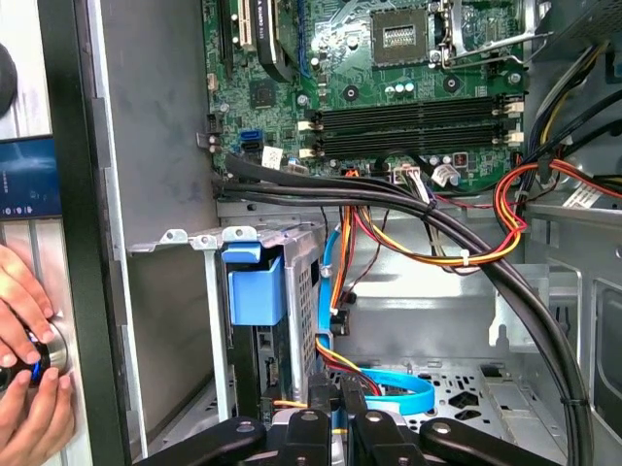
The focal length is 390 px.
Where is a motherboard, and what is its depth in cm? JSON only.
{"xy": [327, 87], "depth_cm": 30.2}
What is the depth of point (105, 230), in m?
0.181
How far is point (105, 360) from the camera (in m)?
0.183
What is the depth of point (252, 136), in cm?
31.3
